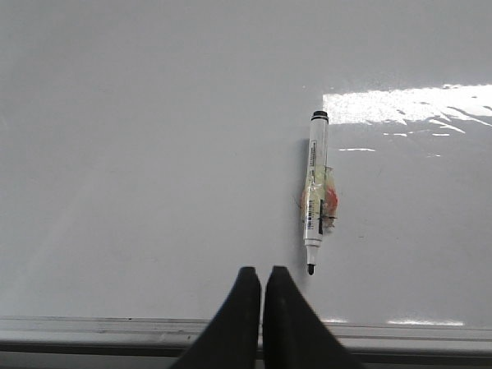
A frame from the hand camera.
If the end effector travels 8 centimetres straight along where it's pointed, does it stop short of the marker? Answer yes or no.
Yes
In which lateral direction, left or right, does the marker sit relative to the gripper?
Right
